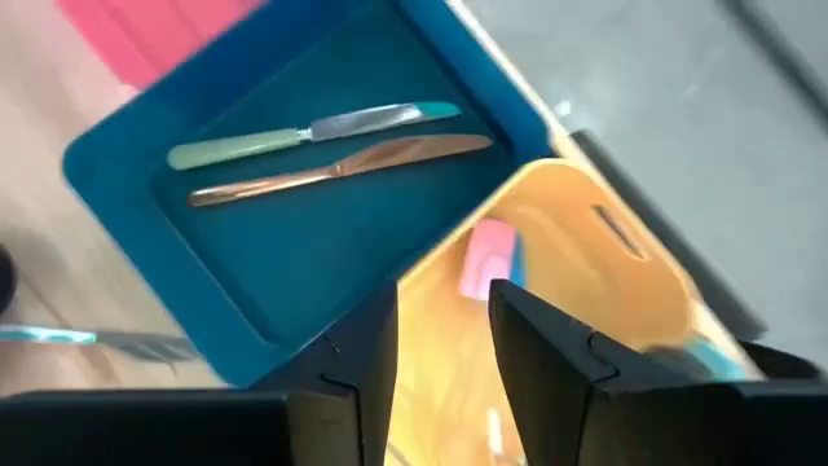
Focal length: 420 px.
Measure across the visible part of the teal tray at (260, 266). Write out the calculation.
Actual size ≈ 25.6 cm
Edge pixels: (145, 277), (468, 32)
Apparent size = √((468 − 145)² + (277 − 32)²) = 405 px
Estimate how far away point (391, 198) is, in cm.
32.6
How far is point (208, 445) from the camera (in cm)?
3.5
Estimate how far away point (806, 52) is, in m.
1.143
